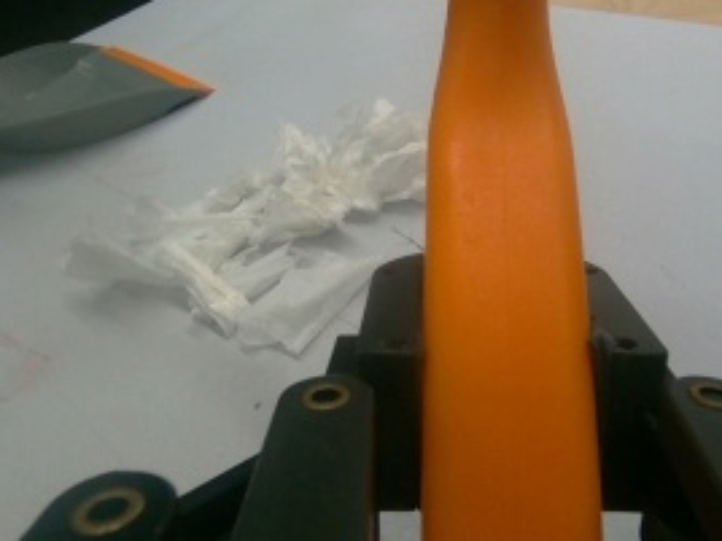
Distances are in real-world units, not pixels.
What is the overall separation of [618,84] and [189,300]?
0.255 meters

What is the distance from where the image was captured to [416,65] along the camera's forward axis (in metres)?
0.393

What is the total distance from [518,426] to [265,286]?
193 millimetres

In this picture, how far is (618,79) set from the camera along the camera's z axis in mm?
321

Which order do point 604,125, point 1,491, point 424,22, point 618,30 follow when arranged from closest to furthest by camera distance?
1. point 1,491
2. point 604,125
3. point 618,30
4. point 424,22

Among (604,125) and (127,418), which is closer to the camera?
(127,418)

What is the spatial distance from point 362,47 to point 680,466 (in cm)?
41.7

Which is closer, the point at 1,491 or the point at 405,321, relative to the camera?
the point at 405,321

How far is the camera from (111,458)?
0.221 meters

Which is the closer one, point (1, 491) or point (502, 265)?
point (502, 265)

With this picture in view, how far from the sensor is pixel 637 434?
0.074 meters

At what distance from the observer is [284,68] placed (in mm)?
434

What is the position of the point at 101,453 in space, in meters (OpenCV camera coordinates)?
(-0.094, 0.067, 0.224)

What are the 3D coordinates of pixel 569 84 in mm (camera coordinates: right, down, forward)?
(122, -109, 329)

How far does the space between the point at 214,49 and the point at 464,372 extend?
47.5cm

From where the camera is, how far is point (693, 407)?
65mm

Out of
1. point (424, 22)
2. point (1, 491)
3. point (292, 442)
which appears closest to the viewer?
point (292, 442)

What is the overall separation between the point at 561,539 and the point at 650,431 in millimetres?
18

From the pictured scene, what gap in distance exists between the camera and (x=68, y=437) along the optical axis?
0.234 metres

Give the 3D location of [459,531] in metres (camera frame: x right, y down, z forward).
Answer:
(0.012, 0.032, 0.070)

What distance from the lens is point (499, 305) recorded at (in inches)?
3.06

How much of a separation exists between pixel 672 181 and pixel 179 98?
1.063 feet

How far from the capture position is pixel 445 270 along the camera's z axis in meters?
0.082
